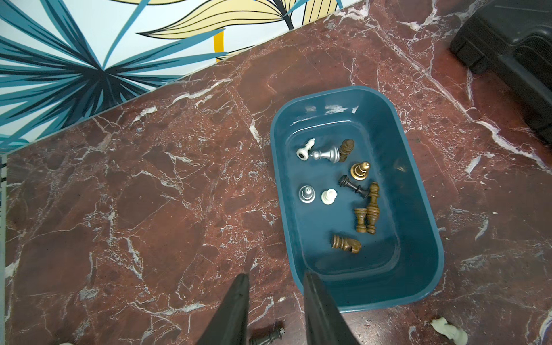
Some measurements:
1. Estimate the true distance between the spot at (115, 76) and the spot at (431, 52). I need it in mm.
The distance of the spot at (115, 76) from the spot at (431, 52) is about 566mm.
2. Estimate the real-world distance between the spot at (135, 280) and the spot at (203, 274). I need it in mm.
The real-world distance between the spot at (135, 280) and the spot at (203, 274) is approximately 108mm.
3. Of the spot at (505, 61) and the spot at (82, 125), is the latter farther from the camera? Reply YES or NO.
YES.
